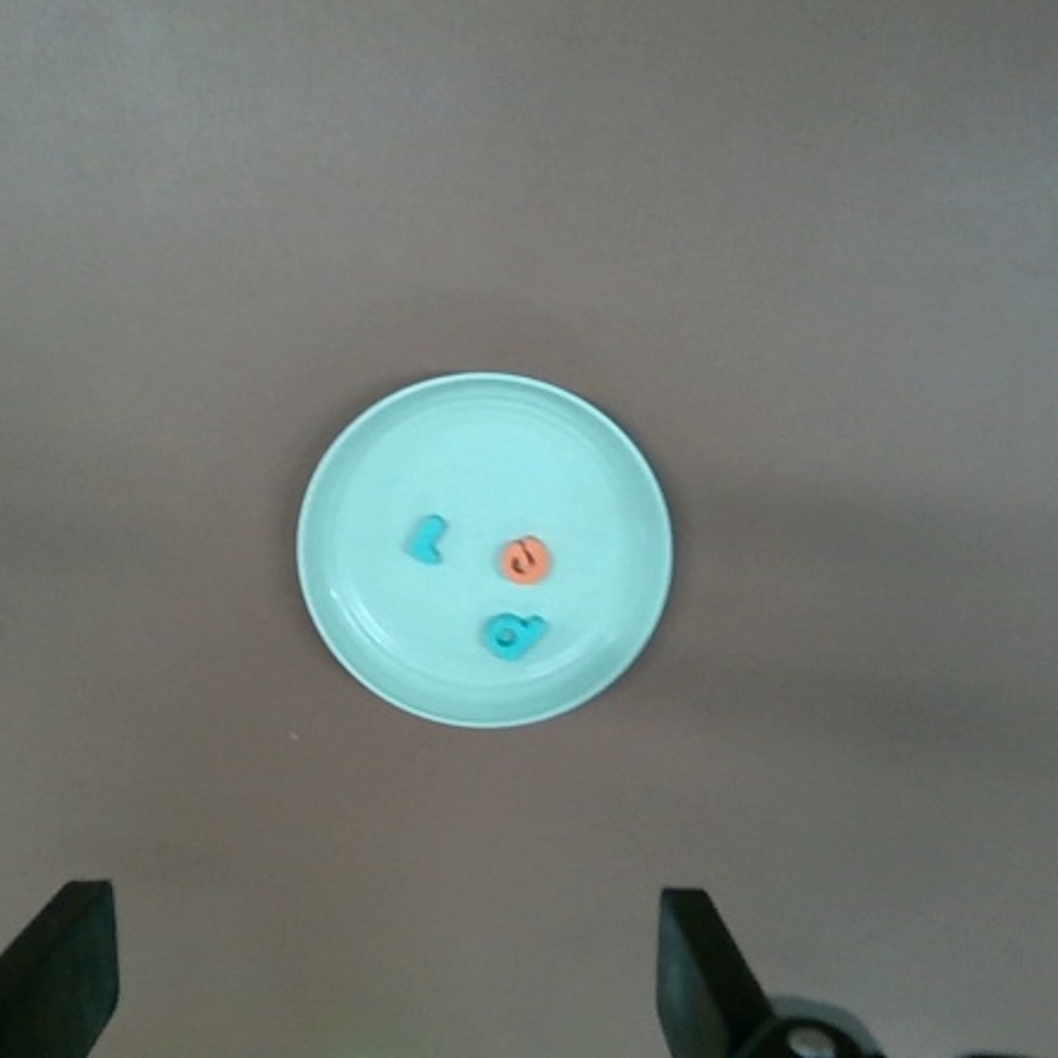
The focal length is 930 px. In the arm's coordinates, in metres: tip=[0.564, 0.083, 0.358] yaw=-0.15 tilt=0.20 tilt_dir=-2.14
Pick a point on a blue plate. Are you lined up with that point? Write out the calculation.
Blue plate: pixel (464, 466)
Going straight down, the gripper lands at: (484, 489)
Gap right in the image ≈ -0.011 m
Gap up in the image ≈ 0.012 m
Image right, in the arm's axes = (cos(yaw), sin(yaw)) = (cos(-0.15), sin(-0.15)) = (0.989, -0.149)
Image up, in the arm's axes = (-sin(yaw), cos(yaw)) = (0.149, 0.989)
Move = gap right × image right + gap up × image up = -0.011 × (0.989, -0.149) + 0.012 × (0.149, 0.989) = (-0.009, 0.014) m
New position = tip + move = (0.564, 0.083) + (-0.009, 0.014) = (0.555, 0.097) m
Distance to move = √((-0.009)² + 0.014²) = 0.017 m
Lined up (within 0.02 m)? 0.017 < 0.02, so yes
